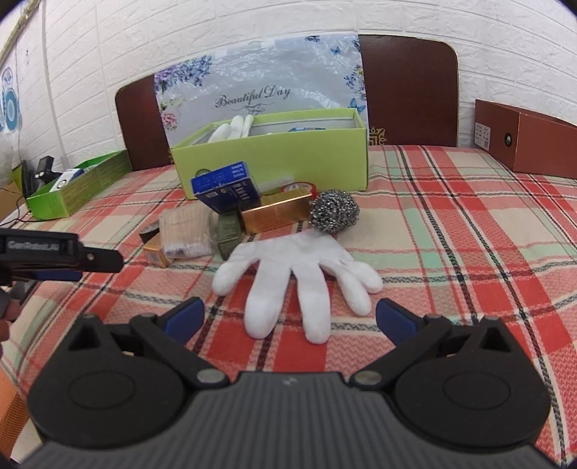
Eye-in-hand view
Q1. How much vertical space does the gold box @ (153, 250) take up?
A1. I'd say 2.0 cm.

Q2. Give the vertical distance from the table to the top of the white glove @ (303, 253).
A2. It reaches 3.3 cm.

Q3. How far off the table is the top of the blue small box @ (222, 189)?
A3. Its top is 8.1 cm up.

